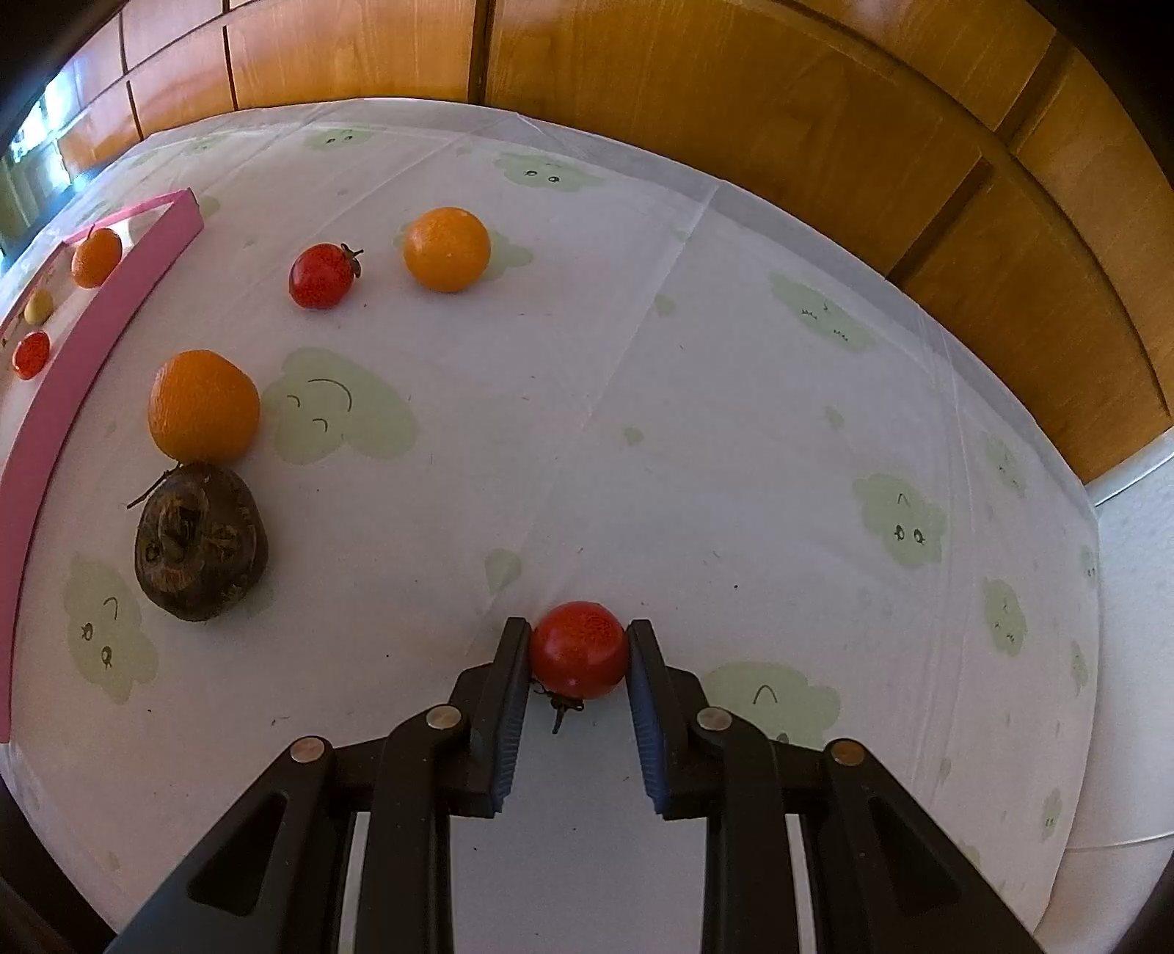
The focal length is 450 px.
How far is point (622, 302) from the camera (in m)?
0.175
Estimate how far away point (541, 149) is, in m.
0.220
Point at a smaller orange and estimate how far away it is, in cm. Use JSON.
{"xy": [446, 249], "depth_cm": 14.3}
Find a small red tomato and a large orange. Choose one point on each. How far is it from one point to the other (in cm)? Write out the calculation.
Small red tomato: at (578, 650), depth ≈ 10.4 cm
Large orange: at (204, 404), depth ≈ 9.6 cm
Gap across the image ≈ 12.8 cm
Depth gap = 10.4 − 9.6 = 0.8 cm
Straight-line distance = √(gap across the image² + depth gap²) = √(12.8² + 0.8²) = 12.8 cm
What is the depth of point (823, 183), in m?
0.228
